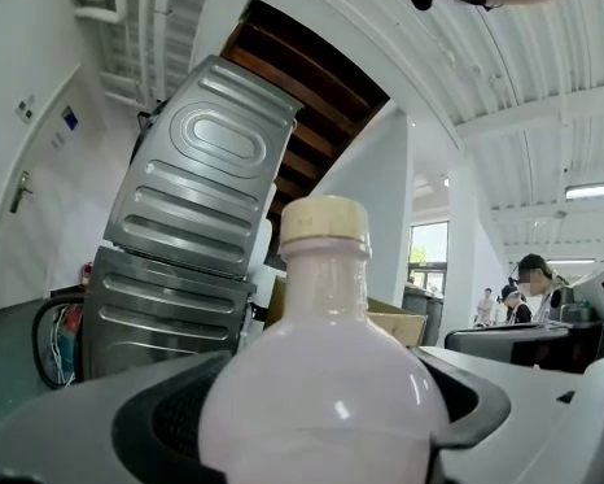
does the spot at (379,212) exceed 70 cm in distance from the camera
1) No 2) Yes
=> 2)
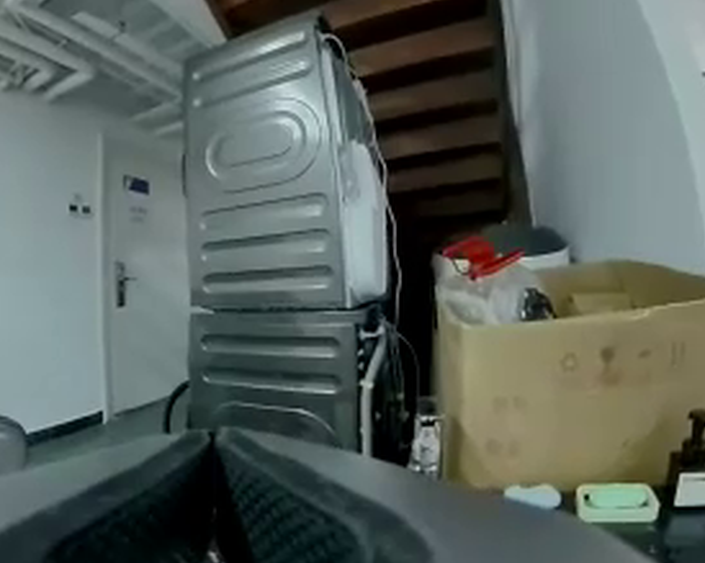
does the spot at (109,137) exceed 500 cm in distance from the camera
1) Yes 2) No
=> 2)
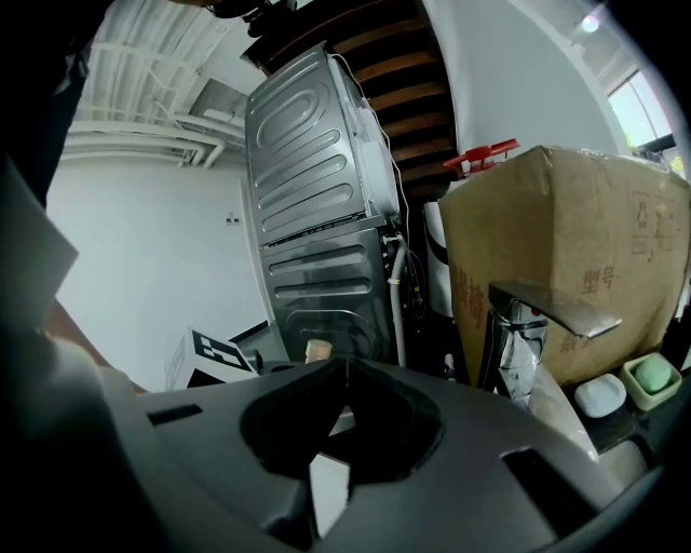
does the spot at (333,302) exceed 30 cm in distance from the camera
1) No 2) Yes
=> 2)
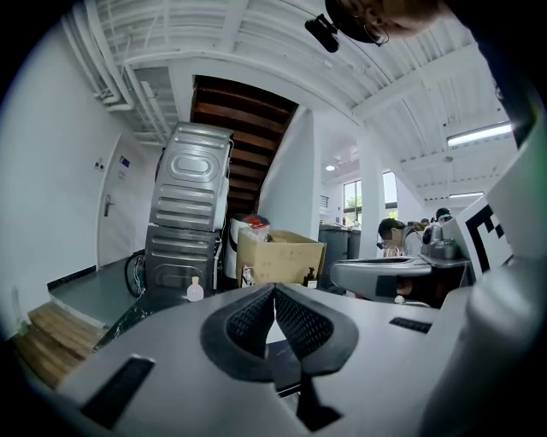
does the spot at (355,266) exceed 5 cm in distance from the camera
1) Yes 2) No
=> 1)
